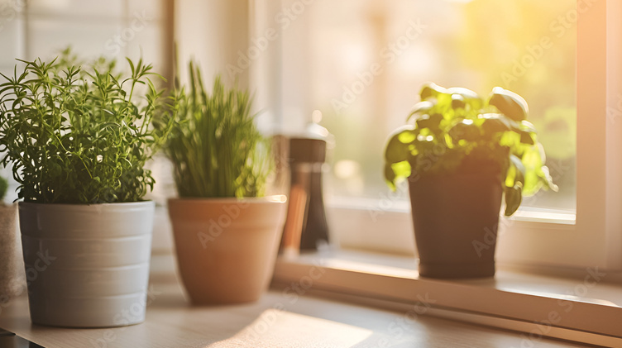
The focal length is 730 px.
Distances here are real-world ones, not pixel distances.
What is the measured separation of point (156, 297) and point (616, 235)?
739 mm

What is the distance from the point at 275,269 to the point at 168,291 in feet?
0.65

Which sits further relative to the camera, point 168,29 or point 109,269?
point 168,29

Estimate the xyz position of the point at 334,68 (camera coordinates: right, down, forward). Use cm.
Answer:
(5, -23, 158)

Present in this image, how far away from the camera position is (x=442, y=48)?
1.36 m

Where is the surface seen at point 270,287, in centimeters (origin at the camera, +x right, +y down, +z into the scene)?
(-7, 21, 136)

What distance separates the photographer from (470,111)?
1.08 m

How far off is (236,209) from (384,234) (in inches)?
14.9

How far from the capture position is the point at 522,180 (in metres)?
1.03

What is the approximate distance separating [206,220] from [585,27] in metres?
0.63

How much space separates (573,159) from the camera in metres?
1.13

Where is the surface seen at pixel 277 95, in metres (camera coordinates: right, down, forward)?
(-0.07, -0.17, 1.57)

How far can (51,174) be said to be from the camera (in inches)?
37.1

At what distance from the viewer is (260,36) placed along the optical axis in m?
1.55

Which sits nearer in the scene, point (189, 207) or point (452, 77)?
point (189, 207)

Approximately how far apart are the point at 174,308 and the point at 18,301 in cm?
24

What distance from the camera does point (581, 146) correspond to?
106cm

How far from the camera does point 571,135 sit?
1131 millimetres

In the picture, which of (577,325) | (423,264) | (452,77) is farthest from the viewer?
(452,77)

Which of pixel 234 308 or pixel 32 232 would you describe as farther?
pixel 234 308

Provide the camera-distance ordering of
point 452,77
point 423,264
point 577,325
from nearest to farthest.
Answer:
point 577,325 → point 423,264 → point 452,77

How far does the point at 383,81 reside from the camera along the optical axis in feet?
4.84

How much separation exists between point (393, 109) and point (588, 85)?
47cm
